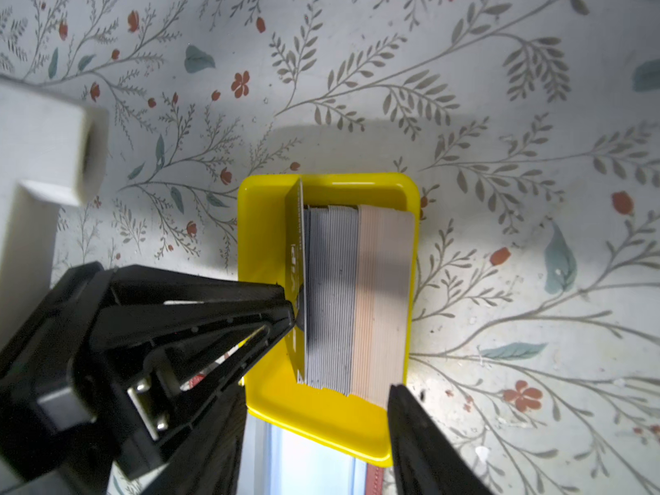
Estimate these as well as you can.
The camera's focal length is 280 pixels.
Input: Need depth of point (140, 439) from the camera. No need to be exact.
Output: ~97 mm
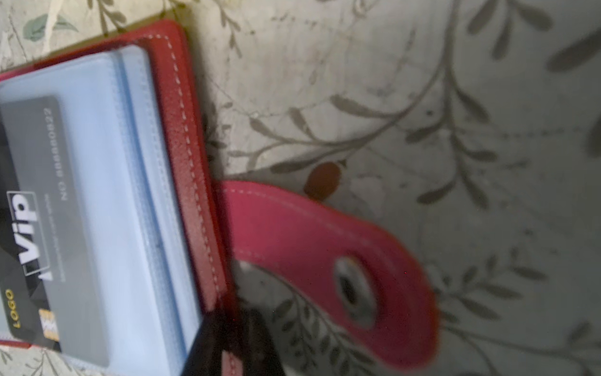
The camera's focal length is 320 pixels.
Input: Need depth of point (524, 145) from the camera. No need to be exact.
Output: ~73 mm
